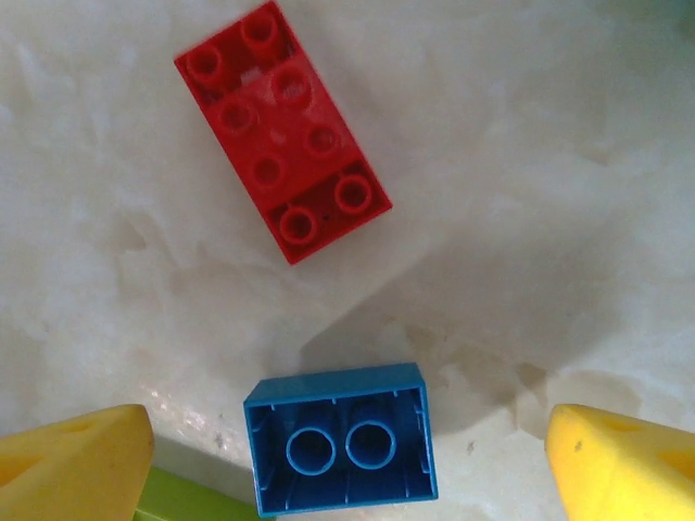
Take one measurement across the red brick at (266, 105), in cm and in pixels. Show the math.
Actual size ≈ 6.3 cm
Opposite edges: (223, 29), (342, 236)
Size in the image = sqrt((342 - 223)^2 + (236 - 29)^2) = 239 px
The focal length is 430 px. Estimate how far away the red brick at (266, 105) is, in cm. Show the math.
Depth = focal length * actual size / size in the image = 430 * 6.3 / 239 = 11.3 cm
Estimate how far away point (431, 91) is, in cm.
12.8
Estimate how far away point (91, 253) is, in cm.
13.5
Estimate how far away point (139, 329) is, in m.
0.135
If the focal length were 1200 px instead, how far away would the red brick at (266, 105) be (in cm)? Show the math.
Depth = focal length * actual size / size in the image = 1200 * 6.3 / 239 = 31.6 cm
